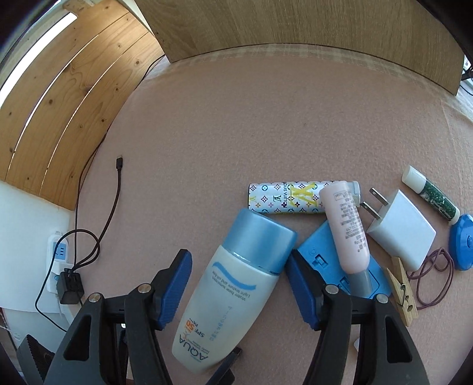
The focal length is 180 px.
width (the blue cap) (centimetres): 4
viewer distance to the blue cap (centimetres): 10
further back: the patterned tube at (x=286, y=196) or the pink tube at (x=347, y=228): patterned tube
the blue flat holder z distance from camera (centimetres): 11
